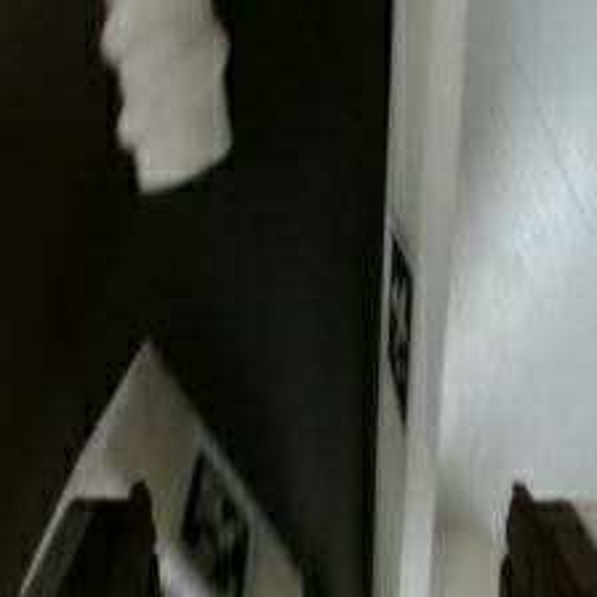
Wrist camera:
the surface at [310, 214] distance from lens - 11.4 centimeters.
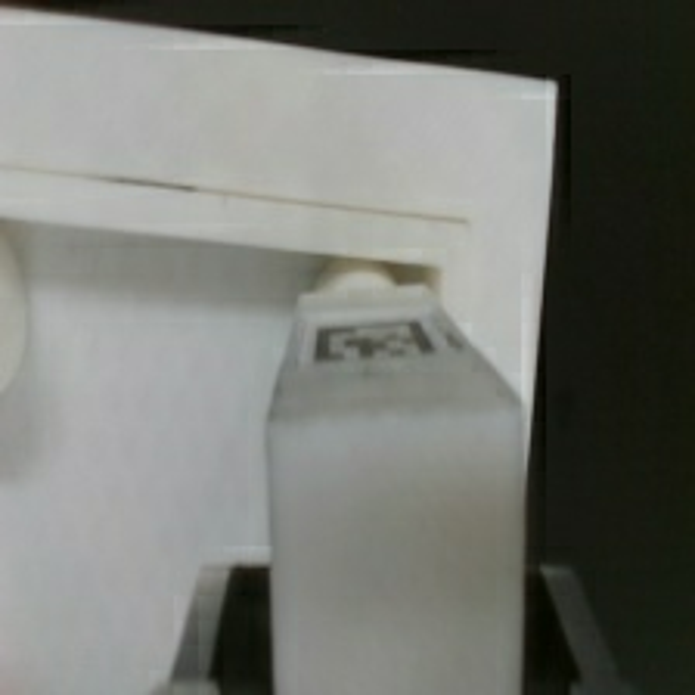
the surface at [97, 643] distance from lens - 16.2 centimeters.
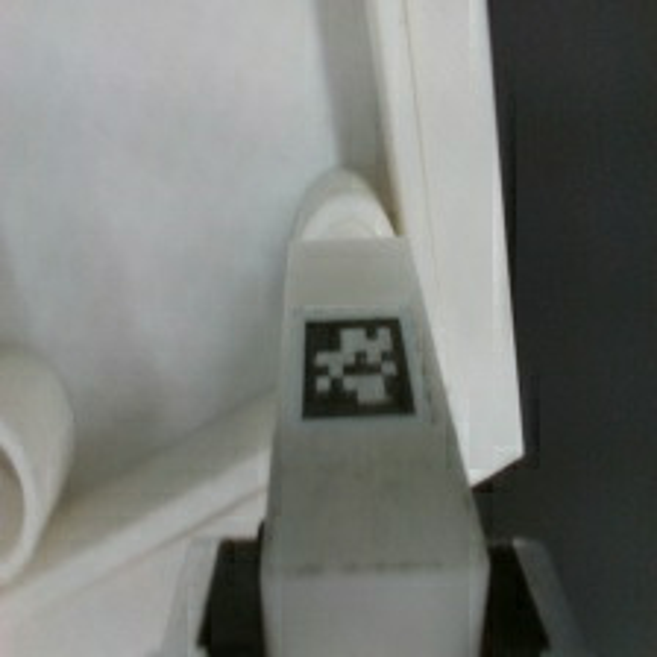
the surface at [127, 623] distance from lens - 14.8 centimeters.
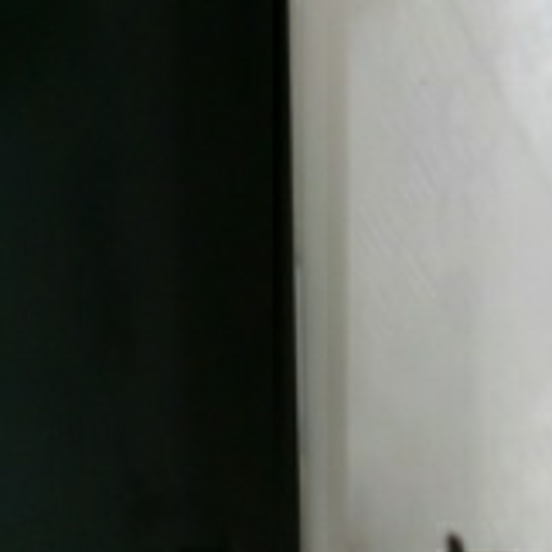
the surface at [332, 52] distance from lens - 8.7 centimeters.
